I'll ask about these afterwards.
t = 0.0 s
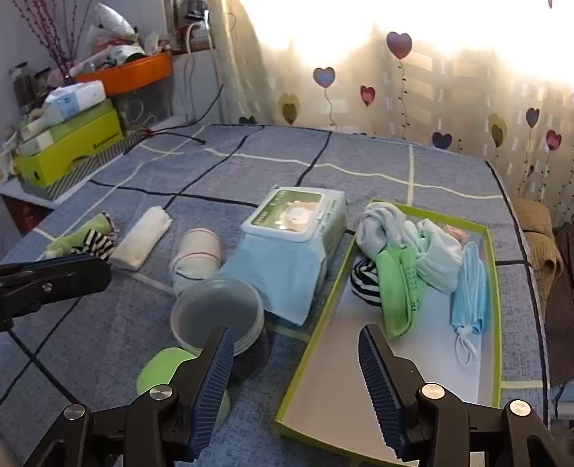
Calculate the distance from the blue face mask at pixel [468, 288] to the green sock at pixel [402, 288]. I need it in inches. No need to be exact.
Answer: 3 inches
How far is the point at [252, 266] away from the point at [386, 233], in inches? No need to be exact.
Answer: 5 inches
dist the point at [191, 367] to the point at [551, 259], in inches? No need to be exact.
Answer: 22 inches
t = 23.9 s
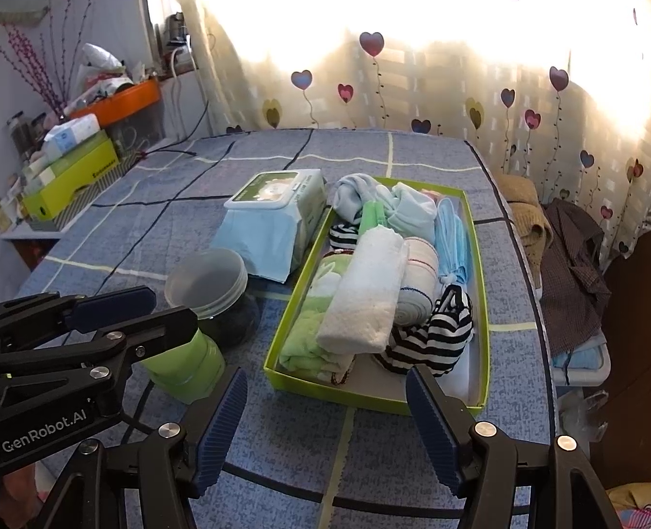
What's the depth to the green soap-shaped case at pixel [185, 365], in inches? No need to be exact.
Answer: 7 inches
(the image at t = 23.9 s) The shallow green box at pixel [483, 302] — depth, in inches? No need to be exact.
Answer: 8 inches
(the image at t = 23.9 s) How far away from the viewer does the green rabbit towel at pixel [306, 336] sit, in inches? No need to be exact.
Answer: 8 inches
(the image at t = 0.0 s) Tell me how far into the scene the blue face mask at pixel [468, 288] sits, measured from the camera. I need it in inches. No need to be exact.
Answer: 10 inches
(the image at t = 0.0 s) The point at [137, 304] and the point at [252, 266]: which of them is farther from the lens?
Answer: The point at [137, 304]
